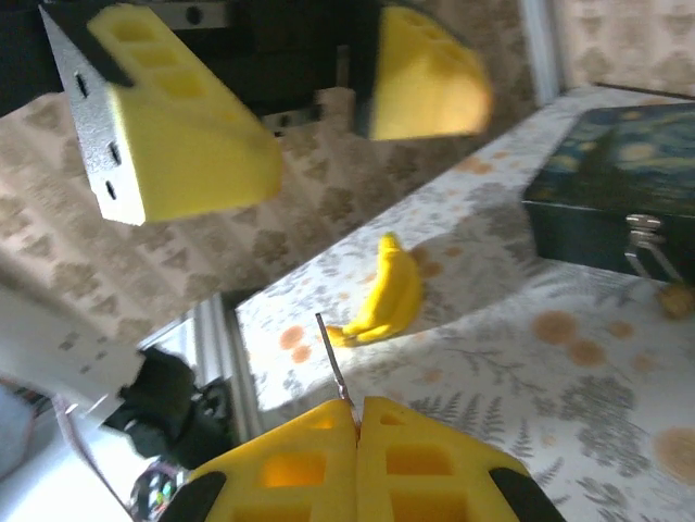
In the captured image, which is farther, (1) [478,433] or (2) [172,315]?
(2) [172,315]

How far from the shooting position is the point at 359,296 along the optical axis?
22.99 inches

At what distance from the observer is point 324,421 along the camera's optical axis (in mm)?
81

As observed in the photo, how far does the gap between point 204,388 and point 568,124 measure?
67.1 centimetres

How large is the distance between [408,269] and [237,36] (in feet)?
1.262

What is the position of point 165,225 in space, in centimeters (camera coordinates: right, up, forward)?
(-29.8, 5.6, 68.1)

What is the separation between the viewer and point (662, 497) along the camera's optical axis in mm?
290

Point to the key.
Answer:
(332, 361)

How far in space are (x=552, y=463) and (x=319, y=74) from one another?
334mm

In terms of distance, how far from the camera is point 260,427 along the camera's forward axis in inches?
19.41

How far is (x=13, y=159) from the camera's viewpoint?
56.8 centimetres

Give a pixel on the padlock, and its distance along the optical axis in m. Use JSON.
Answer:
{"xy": [675, 298], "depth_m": 0.367}

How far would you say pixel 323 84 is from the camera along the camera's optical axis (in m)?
0.196

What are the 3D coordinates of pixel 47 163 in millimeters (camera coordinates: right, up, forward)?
(-423, 135, 584)

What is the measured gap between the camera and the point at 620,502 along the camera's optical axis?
29.8 cm

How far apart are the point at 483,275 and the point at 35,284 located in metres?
0.666

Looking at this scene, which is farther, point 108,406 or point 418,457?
point 108,406

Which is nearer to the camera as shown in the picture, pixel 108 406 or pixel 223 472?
pixel 223 472

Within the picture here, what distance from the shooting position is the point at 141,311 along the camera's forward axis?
734 millimetres
